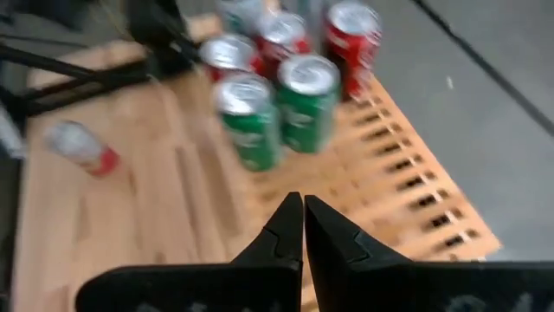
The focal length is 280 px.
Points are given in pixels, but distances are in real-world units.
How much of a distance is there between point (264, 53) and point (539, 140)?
178.0 centimetres

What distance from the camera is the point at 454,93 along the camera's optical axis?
1632 mm

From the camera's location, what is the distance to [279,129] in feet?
1.08

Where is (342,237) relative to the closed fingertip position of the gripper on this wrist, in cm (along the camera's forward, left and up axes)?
(-3.9, -0.4, -0.2)

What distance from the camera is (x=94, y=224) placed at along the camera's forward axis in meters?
0.53

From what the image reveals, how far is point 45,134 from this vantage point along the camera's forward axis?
0.64 m

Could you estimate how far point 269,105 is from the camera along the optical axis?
283mm

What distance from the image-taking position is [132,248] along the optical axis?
502 mm

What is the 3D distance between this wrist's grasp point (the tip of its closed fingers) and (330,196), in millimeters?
253

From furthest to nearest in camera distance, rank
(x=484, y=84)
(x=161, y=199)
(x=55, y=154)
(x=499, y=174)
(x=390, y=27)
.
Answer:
(x=390, y=27)
(x=484, y=84)
(x=499, y=174)
(x=55, y=154)
(x=161, y=199)

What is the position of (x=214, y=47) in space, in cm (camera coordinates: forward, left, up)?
(31.4, 7.7, 12.2)

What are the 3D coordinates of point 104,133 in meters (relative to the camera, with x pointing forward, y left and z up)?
(0.630, 0.405, 0.052)

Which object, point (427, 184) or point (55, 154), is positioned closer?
point (427, 184)

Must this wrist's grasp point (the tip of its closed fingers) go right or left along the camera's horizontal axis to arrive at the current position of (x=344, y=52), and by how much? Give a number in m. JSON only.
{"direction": "right", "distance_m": 0.063}

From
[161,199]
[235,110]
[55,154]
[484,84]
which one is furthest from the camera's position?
[484,84]

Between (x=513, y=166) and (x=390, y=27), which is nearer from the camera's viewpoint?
(x=513, y=166)

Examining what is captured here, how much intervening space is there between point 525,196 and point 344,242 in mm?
1708

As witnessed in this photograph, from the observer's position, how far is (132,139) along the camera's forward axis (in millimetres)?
617

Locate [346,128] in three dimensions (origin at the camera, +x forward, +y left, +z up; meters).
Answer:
(0.398, -0.091, 0.038)

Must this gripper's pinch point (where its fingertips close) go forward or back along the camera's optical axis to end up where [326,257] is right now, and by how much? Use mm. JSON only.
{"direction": "back", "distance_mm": 37}

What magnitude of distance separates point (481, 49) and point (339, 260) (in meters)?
2.25

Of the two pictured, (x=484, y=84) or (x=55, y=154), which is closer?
(x=55, y=154)

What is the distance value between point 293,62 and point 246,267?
0.927 feet

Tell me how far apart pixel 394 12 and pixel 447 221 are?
2.09 metres

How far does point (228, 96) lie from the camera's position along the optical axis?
0.28m

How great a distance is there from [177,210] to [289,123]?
1.082ft

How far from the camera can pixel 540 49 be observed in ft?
5.75
